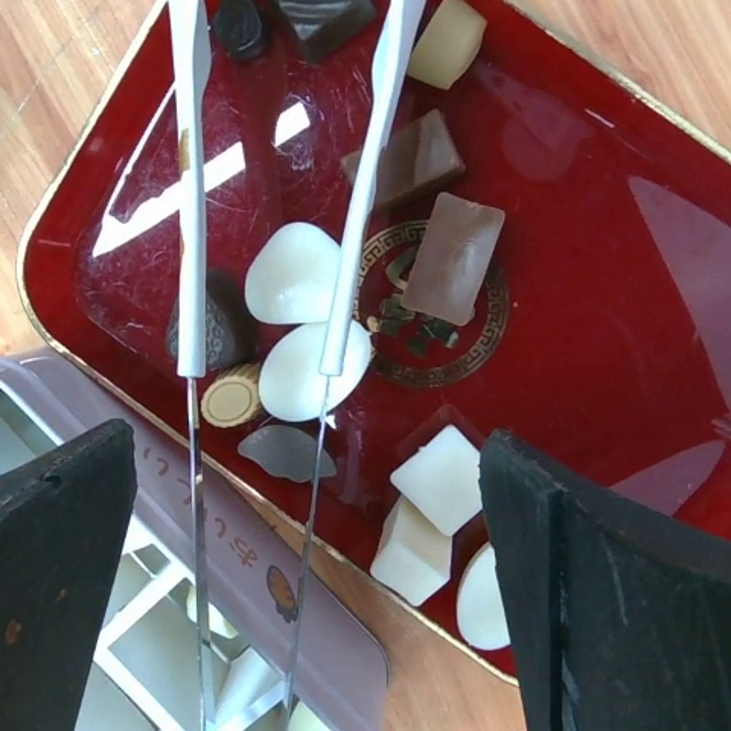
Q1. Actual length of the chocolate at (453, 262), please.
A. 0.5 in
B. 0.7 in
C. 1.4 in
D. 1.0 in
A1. C

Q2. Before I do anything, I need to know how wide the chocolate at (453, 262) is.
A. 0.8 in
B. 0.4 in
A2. A

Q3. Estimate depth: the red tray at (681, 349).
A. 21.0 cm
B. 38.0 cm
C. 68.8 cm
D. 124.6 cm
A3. A

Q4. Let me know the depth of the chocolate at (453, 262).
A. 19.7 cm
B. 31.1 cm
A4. A

